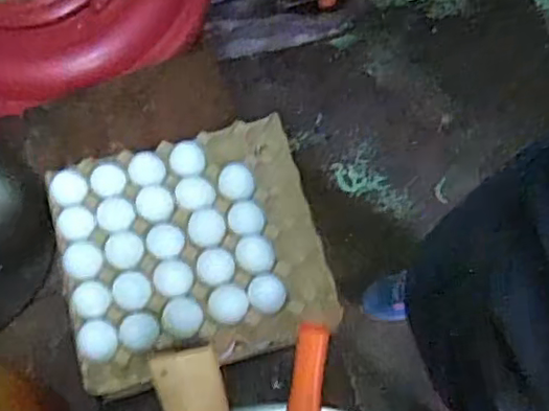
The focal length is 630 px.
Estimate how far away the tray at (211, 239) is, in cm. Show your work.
Edge pixels: (63, 291), (316, 227)
Physical size ≈ 30.9 cm
Size in pixels = √((316 - 63)² + (291 - 227)²) = 261 px
Distance from the camera = focal length × physical size / size in pixels = 630 × 30.9 / 261 = 74.6 cm
